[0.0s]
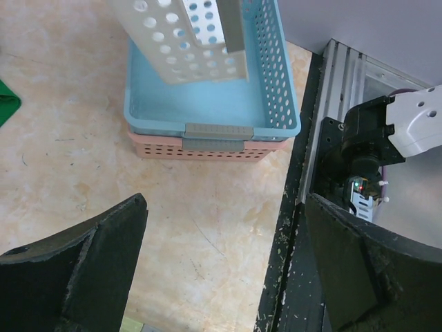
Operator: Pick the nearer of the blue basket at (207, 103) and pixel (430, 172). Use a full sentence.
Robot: The nearer to the camera, of the blue basket at (207, 103) and pixel (430, 172), is the blue basket at (207, 103).
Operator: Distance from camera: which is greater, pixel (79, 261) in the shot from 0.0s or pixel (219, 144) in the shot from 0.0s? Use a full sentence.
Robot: Of pixel (79, 261) in the shot from 0.0s and pixel (219, 144) in the shot from 0.0s, the one sitting further away is pixel (219, 144) in the shot from 0.0s.
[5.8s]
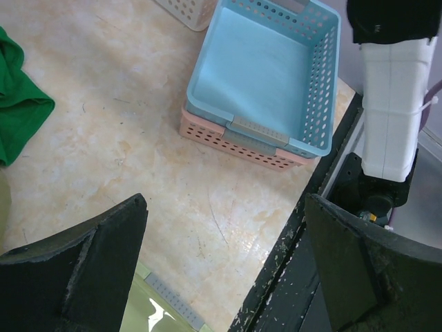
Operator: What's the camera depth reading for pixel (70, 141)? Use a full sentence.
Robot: Looking through the camera, pixel (70, 141) is about 38.1 cm away.
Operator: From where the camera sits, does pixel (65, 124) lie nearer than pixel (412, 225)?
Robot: Yep
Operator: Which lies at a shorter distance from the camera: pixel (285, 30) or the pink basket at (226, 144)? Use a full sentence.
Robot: Checking pixel (285, 30) against the pink basket at (226, 144), the one with less depth is the pink basket at (226, 144).
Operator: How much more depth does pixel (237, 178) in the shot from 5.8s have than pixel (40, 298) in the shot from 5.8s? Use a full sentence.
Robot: Measured from the camera, pixel (237, 178) in the shot from 5.8s sits behind pixel (40, 298) in the shot from 5.8s by 37.8 cm.
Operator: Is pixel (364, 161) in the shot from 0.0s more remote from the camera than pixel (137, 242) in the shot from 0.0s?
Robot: Yep
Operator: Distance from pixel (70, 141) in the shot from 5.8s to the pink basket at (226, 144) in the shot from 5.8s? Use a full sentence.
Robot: A straight line from the pink basket at (226, 144) in the shot from 5.8s to pixel (70, 141) in the shot from 5.8s would be 22.4 cm long.
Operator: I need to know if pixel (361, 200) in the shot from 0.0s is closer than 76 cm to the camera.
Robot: Yep
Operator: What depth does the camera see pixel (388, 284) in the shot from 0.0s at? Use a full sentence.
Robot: Measured from the camera, pixel (388, 284) in the shot from 0.0s is 7.1 cm away.
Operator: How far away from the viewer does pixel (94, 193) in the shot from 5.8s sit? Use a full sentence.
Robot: The z-distance from the camera to pixel (94, 193) in the shot from 5.8s is 36.9 cm.
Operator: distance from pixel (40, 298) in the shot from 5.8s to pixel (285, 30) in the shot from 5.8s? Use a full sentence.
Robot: The vector from pixel (40, 298) in the shot from 5.8s to pixel (285, 30) in the shot from 5.8s has a length of 56.8 cm.
